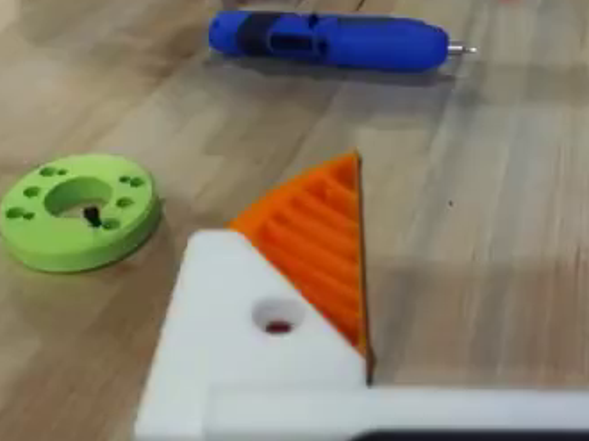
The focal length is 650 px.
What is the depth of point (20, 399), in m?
0.30
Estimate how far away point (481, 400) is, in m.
0.10
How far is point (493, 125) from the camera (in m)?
0.51
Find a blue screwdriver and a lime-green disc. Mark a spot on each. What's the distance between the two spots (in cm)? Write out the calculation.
Blue screwdriver: pixel (375, 43), depth ~ 53.8 cm
Lime-green disc: pixel (63, 241), depth ~ 35.7 cm
Gap across the image ~ 22.6 cm
Depth gap = 53.8 - 35.7 = 18.1 cm
Straight-line distance = sqrt(gap across the image**2 + depth gap**2) = sqrt(22.6**2 + 18.1**2) = 29.0 cm
